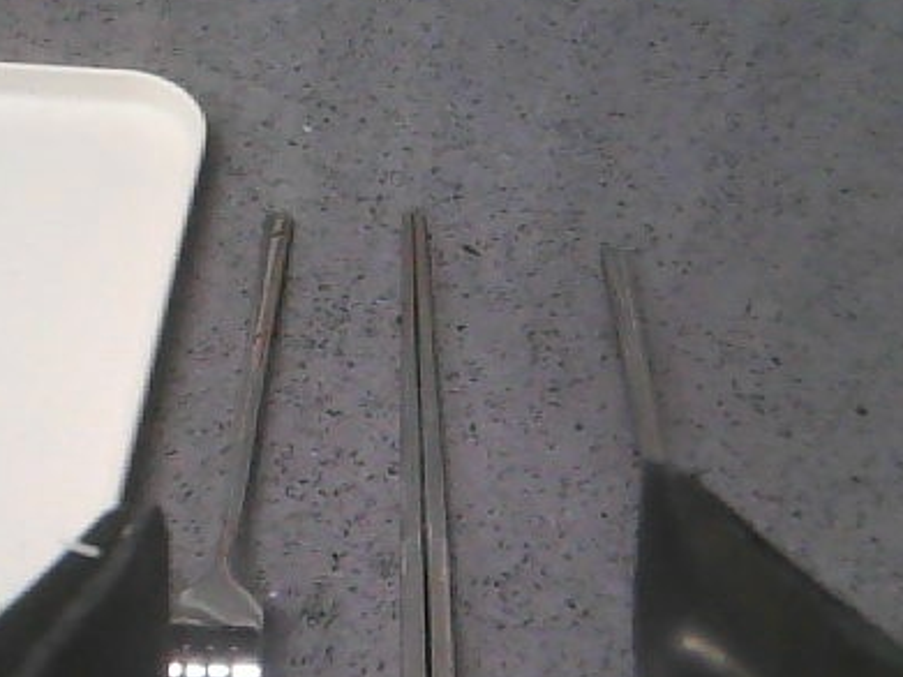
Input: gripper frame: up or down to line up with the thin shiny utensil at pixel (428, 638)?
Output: down
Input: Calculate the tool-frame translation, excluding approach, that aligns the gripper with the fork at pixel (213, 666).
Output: left: 4.6 centimetres, down: 11.5 centimetres
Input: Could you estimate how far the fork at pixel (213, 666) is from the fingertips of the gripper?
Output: 17.8 centimetres
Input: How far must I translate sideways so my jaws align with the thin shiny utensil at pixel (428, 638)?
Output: right: 0.6 centimetres
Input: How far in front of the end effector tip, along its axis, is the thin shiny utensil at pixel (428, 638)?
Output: 13.5 centimetres
